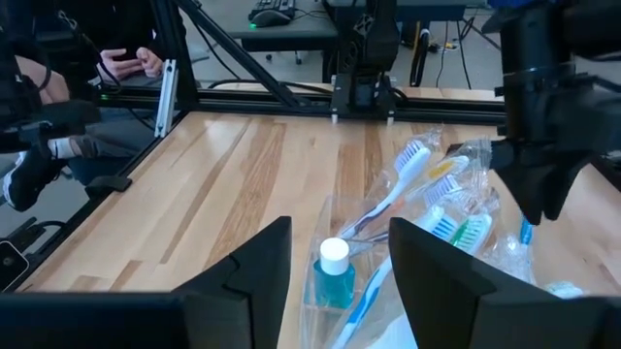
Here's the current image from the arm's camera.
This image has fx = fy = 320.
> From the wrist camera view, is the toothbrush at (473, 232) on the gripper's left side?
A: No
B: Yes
A
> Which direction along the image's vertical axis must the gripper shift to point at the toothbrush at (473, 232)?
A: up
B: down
B
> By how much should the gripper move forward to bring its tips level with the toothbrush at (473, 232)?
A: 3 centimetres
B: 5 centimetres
B
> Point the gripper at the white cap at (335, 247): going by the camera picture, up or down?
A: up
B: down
B
